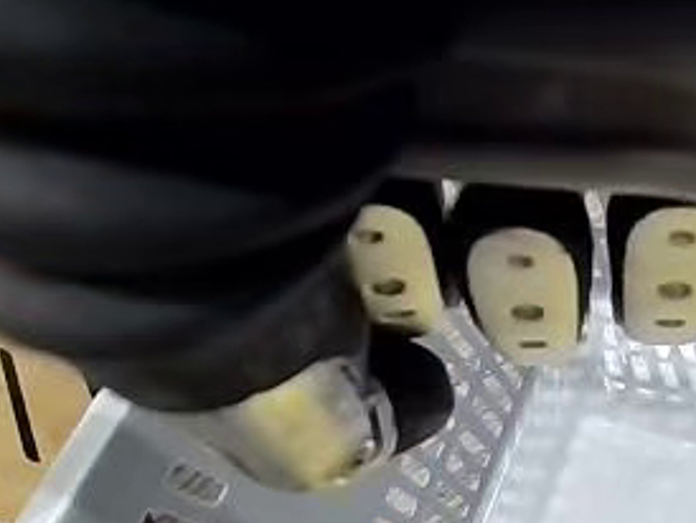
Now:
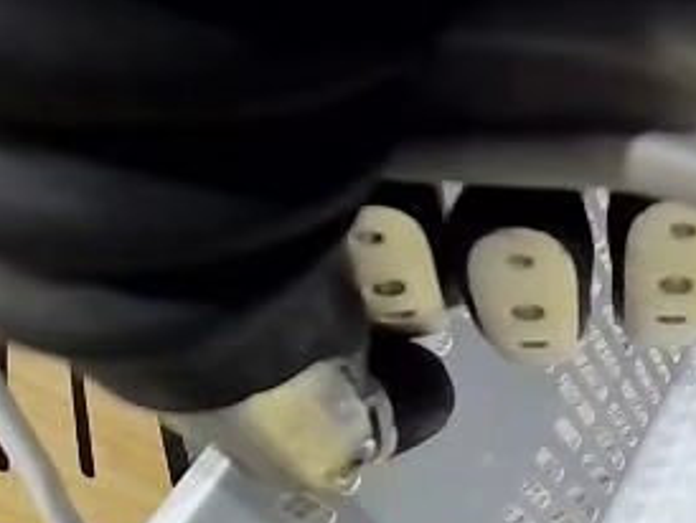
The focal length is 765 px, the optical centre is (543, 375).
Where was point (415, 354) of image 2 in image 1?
on the gripper
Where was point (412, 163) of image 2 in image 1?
on the gripper
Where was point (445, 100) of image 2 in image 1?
on the gripper
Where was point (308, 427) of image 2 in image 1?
on the gripper
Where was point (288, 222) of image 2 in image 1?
on the gripper
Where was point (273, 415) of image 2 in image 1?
on the gripper
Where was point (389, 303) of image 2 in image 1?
on the gripper
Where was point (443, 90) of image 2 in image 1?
on the gripper
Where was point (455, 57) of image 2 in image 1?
on the gripper
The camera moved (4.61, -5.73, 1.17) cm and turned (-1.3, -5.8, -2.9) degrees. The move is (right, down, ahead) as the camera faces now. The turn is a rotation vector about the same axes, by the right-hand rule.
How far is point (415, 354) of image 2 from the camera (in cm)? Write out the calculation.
Same point in image 1: it moves with the camera, so can't triangulate
Estimated depth ≈ 10.8 cm
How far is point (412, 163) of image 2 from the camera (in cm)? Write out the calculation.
Same point in image 1: it moves with the camera, so can't triangulate
Estimated depth ≈ 6.9 cm
